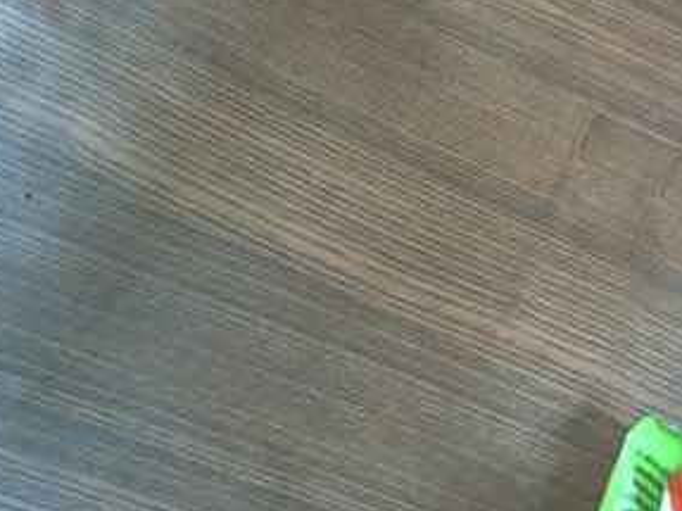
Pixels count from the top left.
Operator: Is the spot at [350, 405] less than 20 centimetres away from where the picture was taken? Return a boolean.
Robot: false
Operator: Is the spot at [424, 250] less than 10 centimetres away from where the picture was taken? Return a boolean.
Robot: false
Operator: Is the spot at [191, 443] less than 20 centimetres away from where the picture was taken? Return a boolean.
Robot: false
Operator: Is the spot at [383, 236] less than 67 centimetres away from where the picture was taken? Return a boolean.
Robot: true
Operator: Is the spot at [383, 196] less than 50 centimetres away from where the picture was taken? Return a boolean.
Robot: true
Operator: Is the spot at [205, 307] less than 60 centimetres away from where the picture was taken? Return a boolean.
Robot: true
